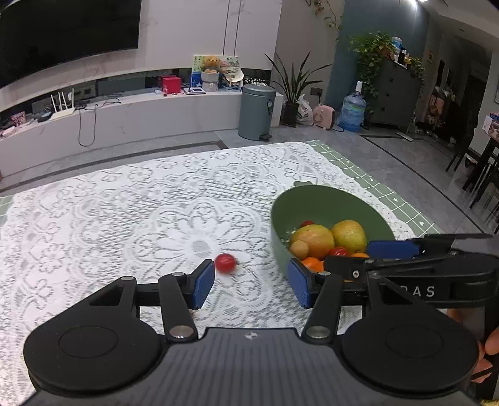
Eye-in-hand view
* **the green bowl @ (x=317, y=200) depth from viewpoint:** 39 cm.
* **the grey bin @ (x=256, y=112) est. width:** 25 cm.
* **the grey bin @ (x=256, y=112) observed depth:** 161 cm.
